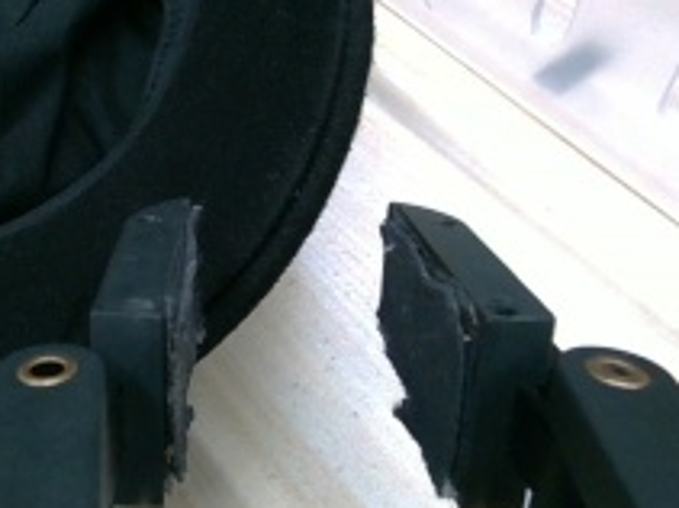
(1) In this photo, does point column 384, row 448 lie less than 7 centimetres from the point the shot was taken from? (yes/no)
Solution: No.
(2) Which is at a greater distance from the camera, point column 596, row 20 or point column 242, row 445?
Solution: Point column 596, row 20.
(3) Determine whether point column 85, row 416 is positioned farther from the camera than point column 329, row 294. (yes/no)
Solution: No.
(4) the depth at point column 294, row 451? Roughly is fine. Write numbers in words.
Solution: Sixteen centimetres.
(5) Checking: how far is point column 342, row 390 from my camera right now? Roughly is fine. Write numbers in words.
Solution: Seventeen centimetres.
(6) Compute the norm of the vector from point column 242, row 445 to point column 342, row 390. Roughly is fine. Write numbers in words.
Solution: Three centimetres.
